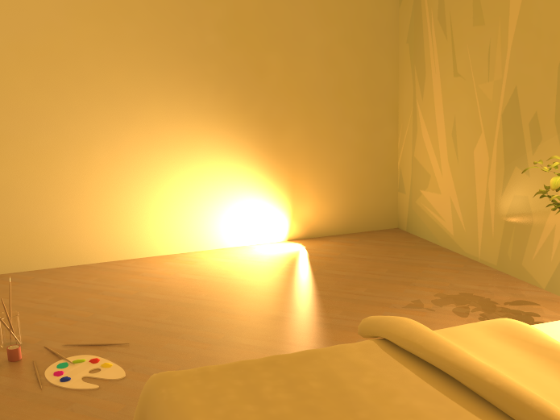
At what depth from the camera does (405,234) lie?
17.1 feet

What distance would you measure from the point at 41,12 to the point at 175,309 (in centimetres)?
202

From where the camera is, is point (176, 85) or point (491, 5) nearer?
point (491, 5)

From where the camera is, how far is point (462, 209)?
4604 millimetres

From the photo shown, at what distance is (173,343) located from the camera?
3.32m

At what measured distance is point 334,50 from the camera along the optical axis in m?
4.99

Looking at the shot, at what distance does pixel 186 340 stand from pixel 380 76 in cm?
265

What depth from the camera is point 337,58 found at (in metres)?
5.01

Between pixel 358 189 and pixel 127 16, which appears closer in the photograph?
pixel 127 16

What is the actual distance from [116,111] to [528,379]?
333 centimetres

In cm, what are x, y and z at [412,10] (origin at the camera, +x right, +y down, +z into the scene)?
(90, -136, 493)

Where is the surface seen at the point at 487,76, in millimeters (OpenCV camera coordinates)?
(1200, -771, 4240)

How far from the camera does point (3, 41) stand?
14.0 ft

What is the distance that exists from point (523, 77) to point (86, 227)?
9.17 feet

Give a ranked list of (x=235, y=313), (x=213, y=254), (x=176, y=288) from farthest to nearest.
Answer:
1. (x=213, y=254)
2. (x=176, y=288)
3. (x=235, y=313)

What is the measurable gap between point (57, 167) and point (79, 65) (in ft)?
2.15

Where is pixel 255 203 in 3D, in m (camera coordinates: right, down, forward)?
(-0.17, -0.04, 5.01)

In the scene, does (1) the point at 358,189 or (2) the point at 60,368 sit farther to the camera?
(1) the point at 358,189

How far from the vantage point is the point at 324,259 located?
4628 millimetres

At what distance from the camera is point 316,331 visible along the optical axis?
342cm

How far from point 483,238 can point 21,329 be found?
2724mm

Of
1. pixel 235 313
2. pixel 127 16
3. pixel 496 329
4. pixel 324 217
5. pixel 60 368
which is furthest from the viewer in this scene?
pixel 324 217

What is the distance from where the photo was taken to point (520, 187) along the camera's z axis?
4.05 m
